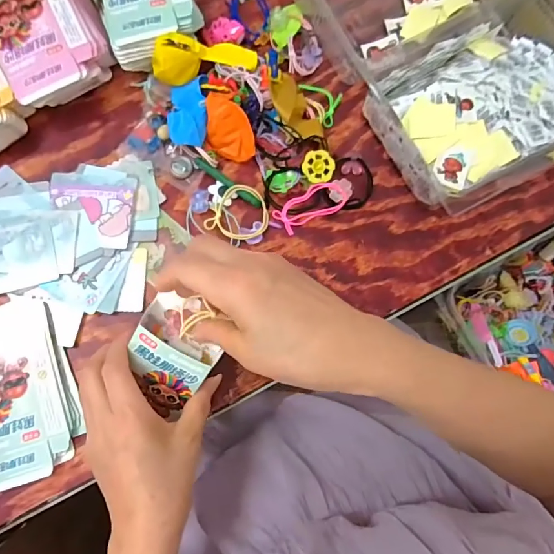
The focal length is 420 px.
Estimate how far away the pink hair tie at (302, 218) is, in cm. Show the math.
Edge pixels: (272, 224), (350, 185)
Actual size ≈ 8.7 cm
Apparent size = √((350 − 272)² + (224 − 185)²) = 87 px
Depth = focal length × actual size ÷ apparent size = 420 × 8.7 ÷ 87 = 42.0 cm
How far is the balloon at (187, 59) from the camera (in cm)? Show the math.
Edge pixels: (151, 59), (258, 59)
Actual size ≈ 10.6 cm
Apparent size = 258 − 151 = 107 px
Depth = focal length × actual size ÷ apparent size = 420 × 10.6 ÷ 107 = 41.6 cm
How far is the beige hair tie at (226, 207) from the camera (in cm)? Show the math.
Edge pixels: (204, 220), (269, 219)
Actual size ≈ 6.5 cm
Apparent size = √((269 − 204)² + (220 − 219)²) = 65 px
Depth = focal length × actual size ÷ apparent size = 420 × 6.5 ÷ 65 = 42.0 cm
